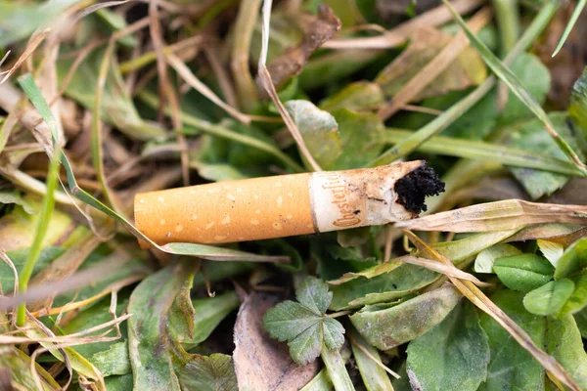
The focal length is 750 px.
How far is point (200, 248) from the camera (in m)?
0.10
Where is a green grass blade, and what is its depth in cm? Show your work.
Pixel: (107, 210)
Edges: (19, 81), (281, 261)
Size in pixels = sqrt((281 - 19)^2 + (261 - 81)^2) = 318 px
Real size: about 4.2 cm
Distance = focal length * real size / size in pixels = 750 * 4.2 / 318 = 9.9 cm
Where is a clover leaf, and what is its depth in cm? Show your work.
Pixel: (305, 322)
Edges: (302, 365), (308, 277)
Size in pixels = sqrt((308 - 302)^2 + (365 - 277)^2) = 88 px
Real size: about 1.2 cm
Distance = focal length * real size / size in pixels = 750 * 1.2 / 88 = 10.2 cm
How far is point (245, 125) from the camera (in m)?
0.12
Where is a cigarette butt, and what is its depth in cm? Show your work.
Pixel: (285, 204)
Edges: (135, 222), (443, 187)
Size in pixels = sqrt((443 - 135)^2 + (222 - 187)^2) = 310 px
Real size: about 4.0 cm
Distance = focal length * real size / size in pixels = 750 * 4.0 / 310 = 9.7 cm
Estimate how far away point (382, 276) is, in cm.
10.3
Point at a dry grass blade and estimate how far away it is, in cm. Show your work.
Pixel: (434, 66)
Edges: (382, 118), (491, 11)
Size in pixels = sqrt((491 - 382)^2 + (118 - 11)^2) = 153 px
Real size: about 2.4 cm
Distance = focal length * real size / size in pixels = 750 * 2.4 / 153 = 11.8 cm
